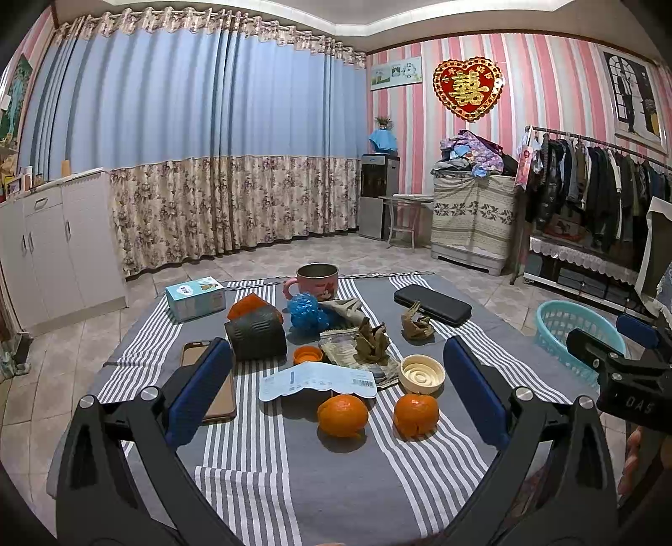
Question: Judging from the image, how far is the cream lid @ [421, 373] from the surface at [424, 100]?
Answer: About 3112 millimetres, straight-line.

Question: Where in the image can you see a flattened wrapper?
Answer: [336, 346]

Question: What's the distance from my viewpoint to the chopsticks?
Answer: This photo doesn't show any chopsticks.

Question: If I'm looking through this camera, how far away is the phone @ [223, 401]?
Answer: Looks like 253 millimetres.

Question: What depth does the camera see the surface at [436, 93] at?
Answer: Looks like 2299 millimetres.

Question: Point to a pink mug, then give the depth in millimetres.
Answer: [317, 280], 455 millimetres

